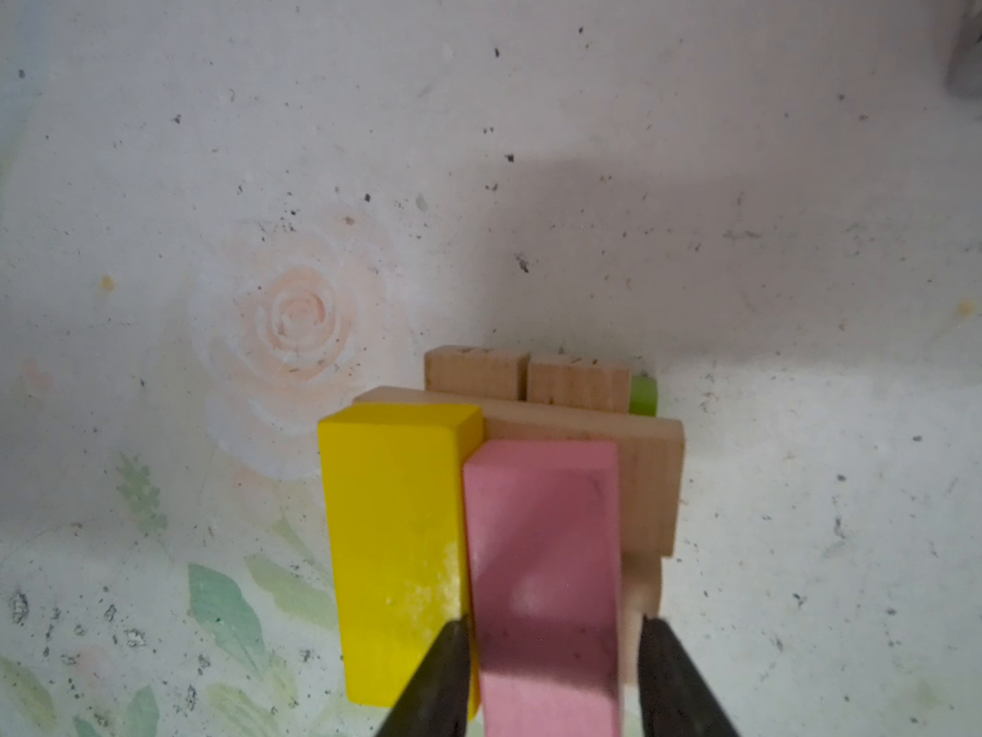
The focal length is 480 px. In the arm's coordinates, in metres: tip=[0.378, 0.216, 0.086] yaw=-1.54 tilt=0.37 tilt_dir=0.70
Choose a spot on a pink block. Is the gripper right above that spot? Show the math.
Pink block: pixel (543, 549)
Where the gripper would land: (548, 648)
Gap right in the picture ≈ 0.000 m
Gap up in the picture ≈ 0.020 m
Picture right, in the arm's axes = (cos(yaw), sin(yaw)) = (cos(-1.54), sin(-1.54)) = (0.031, -1.000)
Picture up, in the arm's axes = (-sin(yaw), cos(yaw)) = (1.000, 0.031)
Move = gap right × picture right + gap up × picture up = 0.000 × (0.031, -1.000) + 0.020 × (1.000, 0.031) = (0.020, 0.001) m
Target = tip + move = (0.378, 0.216) + (0.020, 0.001) = (0.398, 0.217) m
Distance to move = √(0.020² + 0.001²) = 0.02002 m
Lined up (within 0.02 m)? 0.02002 ≥ 0.02, so no
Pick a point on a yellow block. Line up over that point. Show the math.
Yellow block: pixel (392, 549)
Where the gripper would land: (548, 648)
Gap right in the picture ≈ -0.031 m
Gap up in the picture ≈ 0.017 m
Picture right, in the arm's axes = (cos(yaw), sin(yaw)) = (cos(-1.54), sin(-1.54)) = (0.031, -1.000)
Picture up, in the arm's axes = (-sin(yaw), cos(yaw)) = (1.000, 0.031)
Move = gap right × picture right + gap up × picture up = -0.031 × (0.031, -1.000) + 0.017 × (1.000, 0.031) = (0.016, 0.032) m
Target = tip + move = (0.378, 0.216) + (0.016, 0.032) = (0.394, 0.248) m
Distance to move = √(0.016² + 0.032²) = 0.036 m
Lined up to begin with (within 0.02 m)? 0.036 ≥ 0.02, so no
